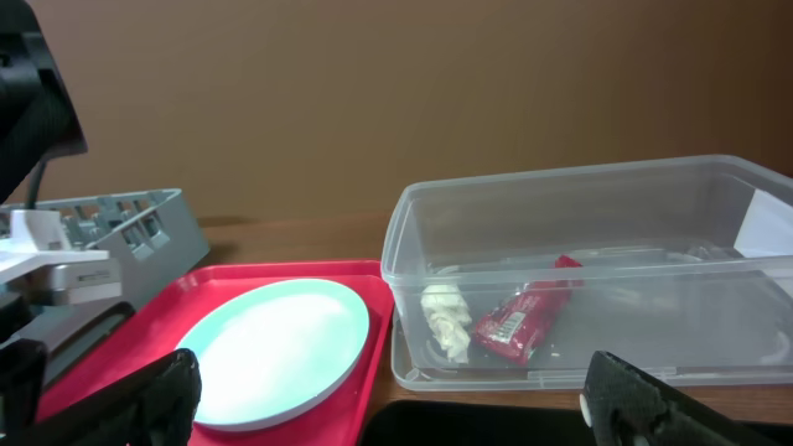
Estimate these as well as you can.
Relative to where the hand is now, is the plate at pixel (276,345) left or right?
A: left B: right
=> A
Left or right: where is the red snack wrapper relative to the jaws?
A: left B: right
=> B
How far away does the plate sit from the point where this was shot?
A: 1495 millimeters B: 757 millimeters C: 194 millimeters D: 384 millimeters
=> D
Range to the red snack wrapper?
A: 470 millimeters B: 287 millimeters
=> B
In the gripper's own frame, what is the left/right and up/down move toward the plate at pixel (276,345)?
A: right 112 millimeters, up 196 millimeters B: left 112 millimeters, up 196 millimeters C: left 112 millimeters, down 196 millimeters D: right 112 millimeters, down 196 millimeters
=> C
